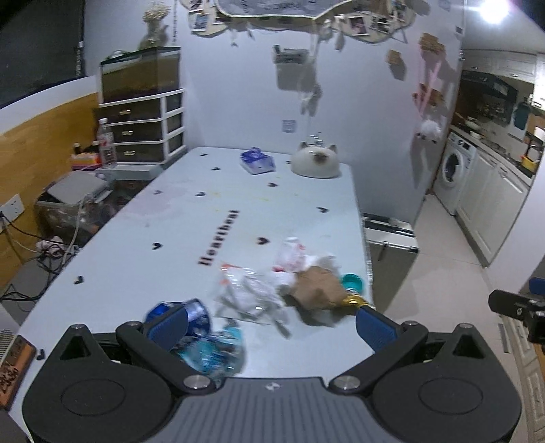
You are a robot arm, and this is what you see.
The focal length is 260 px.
Input: I need the width of the blue tissue pack at (256, 162). (Unit: centimetres)
Output: approximately 11.7 cm
